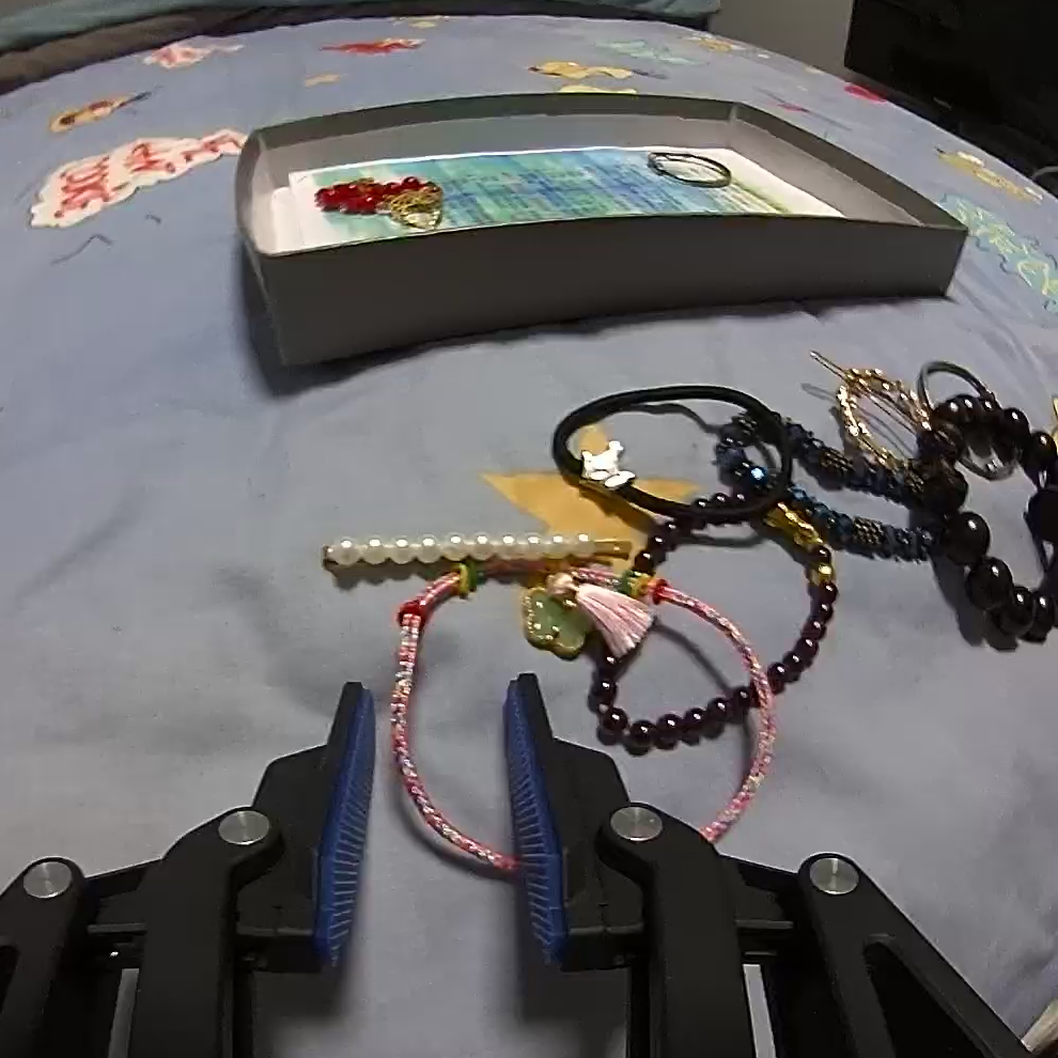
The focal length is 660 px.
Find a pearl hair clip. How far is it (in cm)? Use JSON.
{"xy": [456, 545], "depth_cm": 13.9}
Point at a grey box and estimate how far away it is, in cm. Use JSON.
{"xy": [362, 295], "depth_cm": 16.9}
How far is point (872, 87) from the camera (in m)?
1.140
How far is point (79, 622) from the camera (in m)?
0.122
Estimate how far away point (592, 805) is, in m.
0.084
